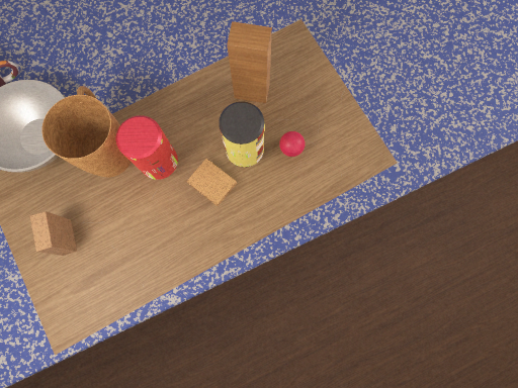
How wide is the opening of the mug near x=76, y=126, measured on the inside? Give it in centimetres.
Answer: 9.6
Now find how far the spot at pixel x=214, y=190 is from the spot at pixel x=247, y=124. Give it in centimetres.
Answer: 14.1
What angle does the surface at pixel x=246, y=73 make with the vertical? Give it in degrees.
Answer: 0
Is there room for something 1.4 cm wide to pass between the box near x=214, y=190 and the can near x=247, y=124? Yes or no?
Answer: Yes
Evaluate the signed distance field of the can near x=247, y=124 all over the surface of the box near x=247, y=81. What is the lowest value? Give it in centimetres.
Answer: 5.9
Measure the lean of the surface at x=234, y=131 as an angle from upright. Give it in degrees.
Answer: 89
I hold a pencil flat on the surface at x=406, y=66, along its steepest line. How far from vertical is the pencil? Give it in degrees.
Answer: 90
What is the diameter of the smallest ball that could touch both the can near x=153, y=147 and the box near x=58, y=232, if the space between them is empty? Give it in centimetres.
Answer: 14.2
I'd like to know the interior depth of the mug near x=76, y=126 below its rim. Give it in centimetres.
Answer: 12.4
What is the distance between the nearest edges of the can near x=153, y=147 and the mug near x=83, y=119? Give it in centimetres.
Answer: 0.5
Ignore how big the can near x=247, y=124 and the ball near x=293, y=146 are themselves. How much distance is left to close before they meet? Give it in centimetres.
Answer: 2.6
